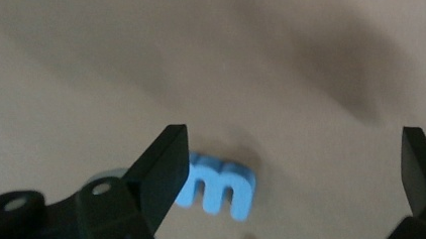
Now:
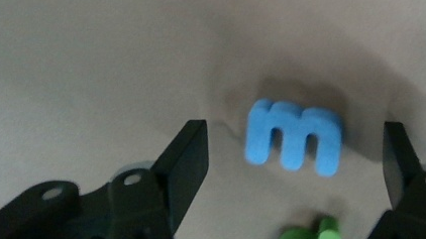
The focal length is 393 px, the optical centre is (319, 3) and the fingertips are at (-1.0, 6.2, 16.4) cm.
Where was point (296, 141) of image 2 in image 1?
[215, 191]
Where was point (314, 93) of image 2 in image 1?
[233, 152]
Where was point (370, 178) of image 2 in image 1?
[280, 222]
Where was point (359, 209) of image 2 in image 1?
out of view
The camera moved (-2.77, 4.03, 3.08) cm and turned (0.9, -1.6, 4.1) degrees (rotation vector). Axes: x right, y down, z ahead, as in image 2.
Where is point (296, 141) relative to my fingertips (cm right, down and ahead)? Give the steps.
In image 1: (215, 191)
Lens distortion: small
Without the rotation = (215, 191) rotated by (-0.9, 1.6, -4.1) degrees = (240, 204)
Shift in y = 204 - 141 = 63 px
Pixels from centre = 204 - 3 = 201 px
Depth = (focal length · move down - pixels from centre · move ahead) / shift = (393 · 4.03 - 201 · 3.08) / 63 = (1583.79 - 619.08) / 63 = 964.71 / 63 = 15.3 cm
Right of the camera = (x - centre x) · depth / focal length = (296 - 319) · 15.3 / 393 = -0.9 cm
Down from the camera = (y - centre y) · depth / focal length = (141 - 3) · 15.3 / 393 = 5.4 cm
From the fingertips = (right, down, depth) - fingertips = (-0.9, 5.4, 15.3) - (-1.0, 6.2, 16.4) = (0.1, -0.8, -1.1) cm
Between the fingers? yes
